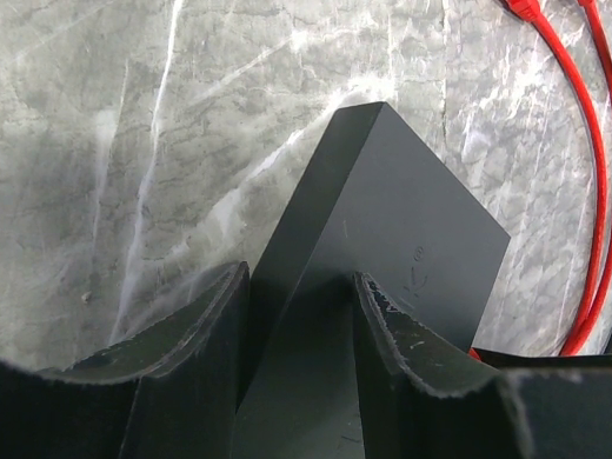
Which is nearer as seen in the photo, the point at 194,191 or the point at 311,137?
the point at 194,191

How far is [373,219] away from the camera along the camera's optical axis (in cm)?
15.3

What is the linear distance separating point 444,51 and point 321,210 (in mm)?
111

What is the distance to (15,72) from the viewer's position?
0.370ft

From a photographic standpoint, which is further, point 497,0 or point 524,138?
point 524,138

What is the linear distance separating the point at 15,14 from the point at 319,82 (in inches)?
3.64

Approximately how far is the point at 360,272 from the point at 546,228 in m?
0.184

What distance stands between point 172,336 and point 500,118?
0.687 ft

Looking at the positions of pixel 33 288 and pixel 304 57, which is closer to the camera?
pixel 33 288

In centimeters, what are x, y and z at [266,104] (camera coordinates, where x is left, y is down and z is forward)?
(1.3, -4.2, 15.4)

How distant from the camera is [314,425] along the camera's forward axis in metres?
0.146

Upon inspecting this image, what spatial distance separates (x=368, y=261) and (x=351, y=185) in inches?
1.04

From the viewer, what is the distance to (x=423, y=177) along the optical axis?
16.7 cm

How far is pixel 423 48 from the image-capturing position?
0.197m

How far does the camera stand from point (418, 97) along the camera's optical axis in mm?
198

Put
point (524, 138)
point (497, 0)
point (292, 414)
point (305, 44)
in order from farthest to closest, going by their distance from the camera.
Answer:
point (524, 138), point (497, 0), point (305, 44), point (292, 414)

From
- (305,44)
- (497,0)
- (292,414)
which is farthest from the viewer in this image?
(497,0)

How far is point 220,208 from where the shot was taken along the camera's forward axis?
5.82 inches

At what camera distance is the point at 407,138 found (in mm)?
162

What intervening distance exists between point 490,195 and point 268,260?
14.1cm

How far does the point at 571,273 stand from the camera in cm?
30.4

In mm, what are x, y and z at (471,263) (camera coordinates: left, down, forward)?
(-69, 14, 189)

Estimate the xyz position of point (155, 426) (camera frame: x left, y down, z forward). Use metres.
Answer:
(0.021, 0.027, 0.064)
